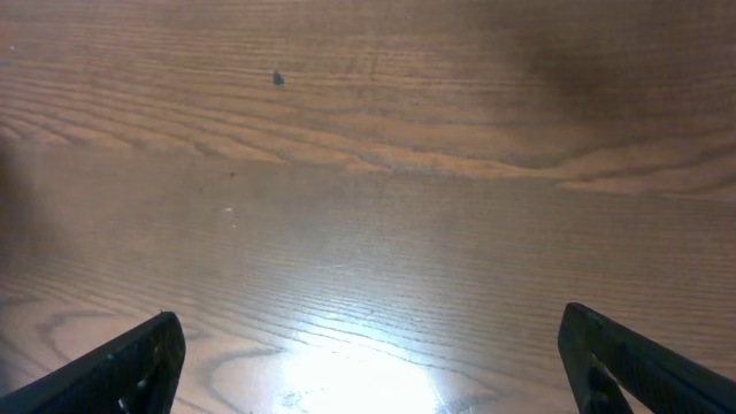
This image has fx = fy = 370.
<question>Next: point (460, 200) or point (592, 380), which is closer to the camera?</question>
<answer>point (592, 380)</answer>
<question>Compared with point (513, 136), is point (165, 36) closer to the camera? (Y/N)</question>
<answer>N</answer>
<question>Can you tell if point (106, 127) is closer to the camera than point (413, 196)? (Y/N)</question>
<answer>N</answer>
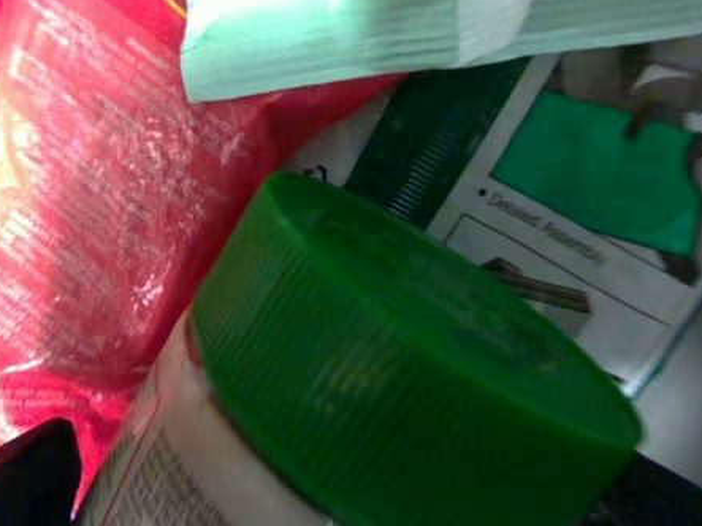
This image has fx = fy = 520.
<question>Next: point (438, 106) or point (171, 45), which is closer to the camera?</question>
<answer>point (171, 45)</answer>
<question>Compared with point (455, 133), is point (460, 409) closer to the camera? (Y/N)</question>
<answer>Y</answer>
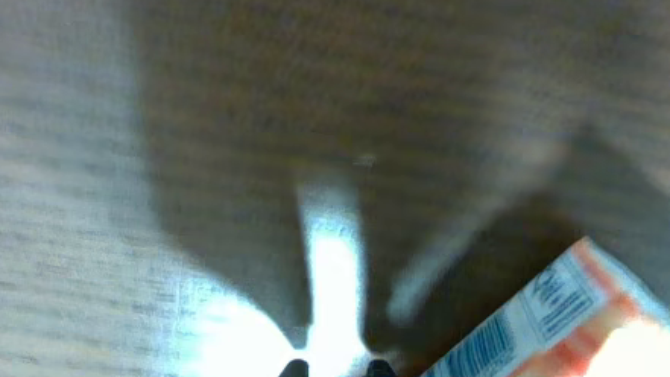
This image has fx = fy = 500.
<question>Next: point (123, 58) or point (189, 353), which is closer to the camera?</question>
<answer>point (123, 58)</answer>
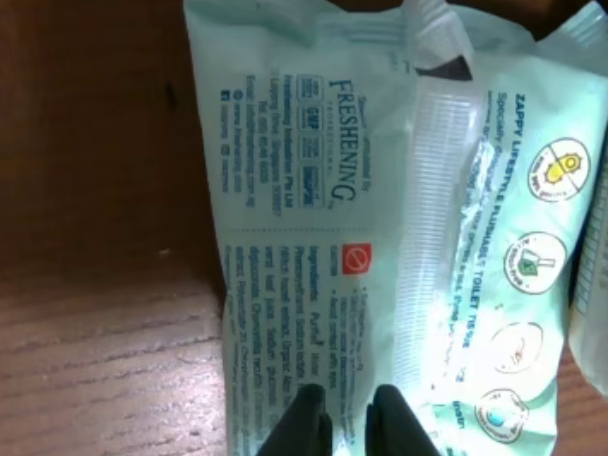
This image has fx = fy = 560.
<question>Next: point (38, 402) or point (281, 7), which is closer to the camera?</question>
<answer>point (281, 7)</answer>
